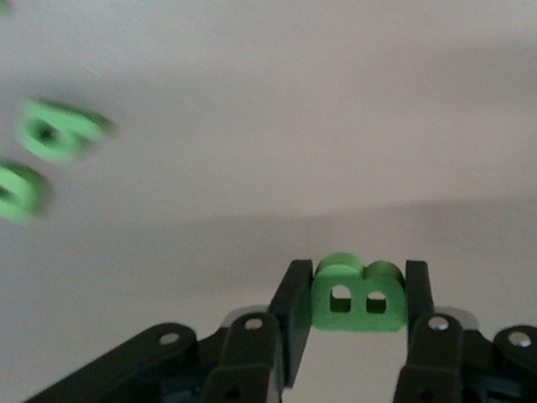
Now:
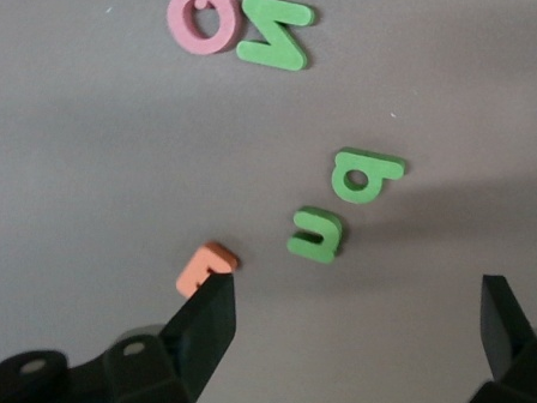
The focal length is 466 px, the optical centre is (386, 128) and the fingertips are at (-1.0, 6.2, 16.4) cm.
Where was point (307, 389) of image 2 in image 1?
out of view
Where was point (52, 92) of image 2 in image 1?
out of view
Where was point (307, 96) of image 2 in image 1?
out of view
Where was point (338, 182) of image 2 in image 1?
[25, 133]
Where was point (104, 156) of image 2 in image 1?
out of view
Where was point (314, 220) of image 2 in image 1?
[2, 173]
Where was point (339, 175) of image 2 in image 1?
[26, 125]
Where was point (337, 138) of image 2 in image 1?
[28, 86]
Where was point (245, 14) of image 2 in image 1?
out of view
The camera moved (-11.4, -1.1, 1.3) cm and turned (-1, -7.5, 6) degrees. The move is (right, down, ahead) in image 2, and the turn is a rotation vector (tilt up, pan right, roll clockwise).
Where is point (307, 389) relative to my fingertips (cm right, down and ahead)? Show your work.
Same point in image 1: out of view, so can't triangulate
Depth by eye ≈ 25.7 cm
Right of the camera = (x - centre x) * depth / focal length = (307 - 386) * 25.7 / 466 = -4.4 cm
Down from the camera = (y - centre y) * depth / focal length = (389 - 128) * 25.7 / 466 = 14.4 cm
From the fingertips = (right, down, depth) - fingertips = (-4.4, 14.4, 25.7) - (-1.0, 6.2, 16.4) = (-3.4, 8.2, 9.3) cm
Between the fingers? no
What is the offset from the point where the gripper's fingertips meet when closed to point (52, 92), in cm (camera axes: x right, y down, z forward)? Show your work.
Same point in image 1: out of view, so can't triangulate
Depth by eye ≈ 23.5 cm
Right of the camera ≈ -17.1 cm
Down from the camera ≈ -1.8 cm
From the fingertips = (right, down, depth) - fingertips = (-17.1, -1.8, 23.5) - (-1.0, 6.2, 16.4) = (-16.1, -8.0, 7.1) cm
Between the fingers? no
